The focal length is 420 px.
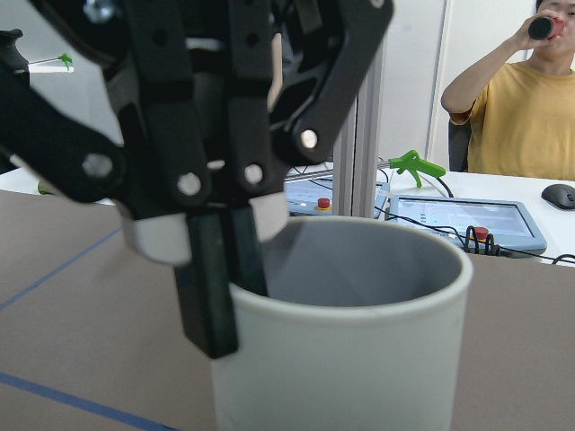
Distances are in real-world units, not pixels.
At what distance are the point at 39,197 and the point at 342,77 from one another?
91.7 centimetres

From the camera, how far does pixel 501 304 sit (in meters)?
0.519

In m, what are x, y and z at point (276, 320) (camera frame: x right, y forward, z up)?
(-0.003, 0.114, -0.029)

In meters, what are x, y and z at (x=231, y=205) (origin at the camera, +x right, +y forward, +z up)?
(-0.018, 0.127, 0.003)

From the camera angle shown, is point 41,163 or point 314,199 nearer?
point 41,163

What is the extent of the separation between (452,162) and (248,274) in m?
1.656

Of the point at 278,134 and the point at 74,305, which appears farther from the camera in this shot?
the point at 74,305

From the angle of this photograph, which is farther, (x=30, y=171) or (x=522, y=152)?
(x=522, y=152)

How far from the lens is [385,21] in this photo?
0.446ft

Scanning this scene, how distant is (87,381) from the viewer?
420mm

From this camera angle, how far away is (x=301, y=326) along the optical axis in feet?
0.367

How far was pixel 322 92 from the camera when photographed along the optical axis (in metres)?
0.131

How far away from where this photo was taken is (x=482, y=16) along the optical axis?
6.902 feet

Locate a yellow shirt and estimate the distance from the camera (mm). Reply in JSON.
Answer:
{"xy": [531, 117], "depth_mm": 1410}

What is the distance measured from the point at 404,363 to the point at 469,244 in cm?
71.5

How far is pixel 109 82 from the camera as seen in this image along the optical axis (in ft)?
0.399

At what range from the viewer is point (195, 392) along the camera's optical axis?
404mm

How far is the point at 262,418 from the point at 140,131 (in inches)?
3.62
